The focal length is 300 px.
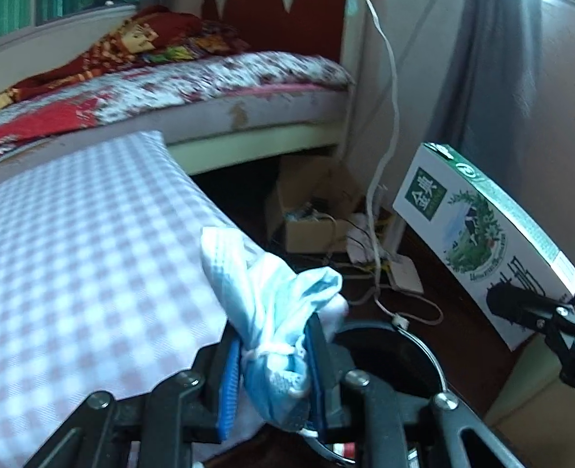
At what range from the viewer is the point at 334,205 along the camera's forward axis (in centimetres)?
102.1

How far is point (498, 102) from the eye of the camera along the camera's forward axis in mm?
465

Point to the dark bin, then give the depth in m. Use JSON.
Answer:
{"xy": [387, 363], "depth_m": 0.461}

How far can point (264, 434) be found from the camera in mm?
415

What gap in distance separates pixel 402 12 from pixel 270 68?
0.473 metres

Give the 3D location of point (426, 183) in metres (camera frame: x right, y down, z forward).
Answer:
(0.087, -0.032, 0.171)

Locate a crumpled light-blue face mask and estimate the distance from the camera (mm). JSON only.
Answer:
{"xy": [271, 304], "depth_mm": 106}

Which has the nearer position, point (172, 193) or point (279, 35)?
point (172, 193)

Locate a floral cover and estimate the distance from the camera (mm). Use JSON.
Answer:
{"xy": [164, 90], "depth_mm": 600}

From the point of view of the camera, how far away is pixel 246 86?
726 millimetres

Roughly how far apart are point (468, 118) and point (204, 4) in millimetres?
1854

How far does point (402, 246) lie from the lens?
3.257ft

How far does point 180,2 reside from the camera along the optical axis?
146.8 cm

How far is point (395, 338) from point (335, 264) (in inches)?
18.20

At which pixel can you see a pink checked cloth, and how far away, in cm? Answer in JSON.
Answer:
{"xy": [38, 265], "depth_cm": 22.8}

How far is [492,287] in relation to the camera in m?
0.136

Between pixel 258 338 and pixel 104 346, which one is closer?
pixel 258 338

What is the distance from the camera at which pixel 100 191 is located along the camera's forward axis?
34.3cm

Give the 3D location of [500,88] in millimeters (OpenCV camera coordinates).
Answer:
(449, -308, 449)

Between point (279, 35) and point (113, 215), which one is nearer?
point (113, 215)

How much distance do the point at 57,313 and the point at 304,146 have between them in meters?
0.890
